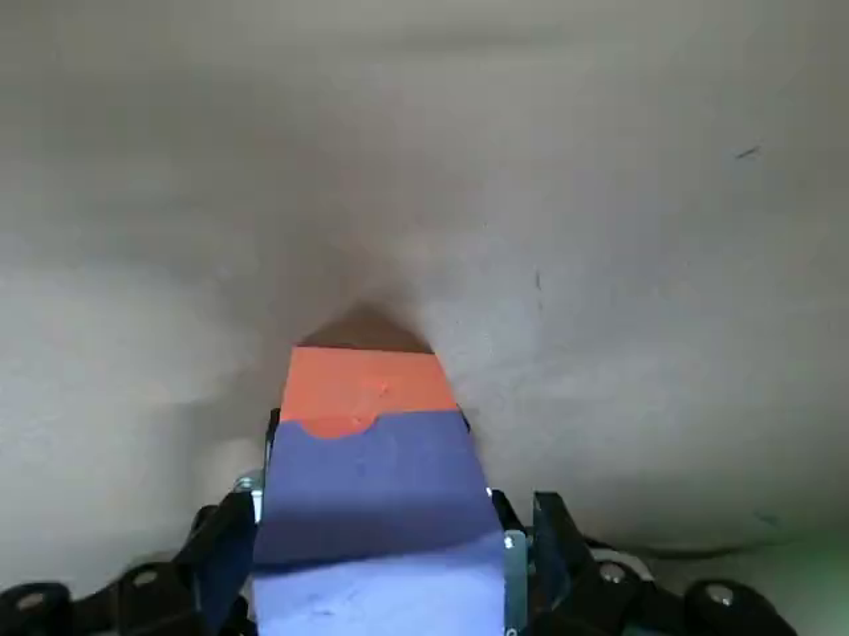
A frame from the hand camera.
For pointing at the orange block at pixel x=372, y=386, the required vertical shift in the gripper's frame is up.
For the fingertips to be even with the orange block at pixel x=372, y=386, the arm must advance 4.1 centimetres.
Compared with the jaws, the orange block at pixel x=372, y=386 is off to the left.
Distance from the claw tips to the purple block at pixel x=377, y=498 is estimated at 2.3 centimetres.
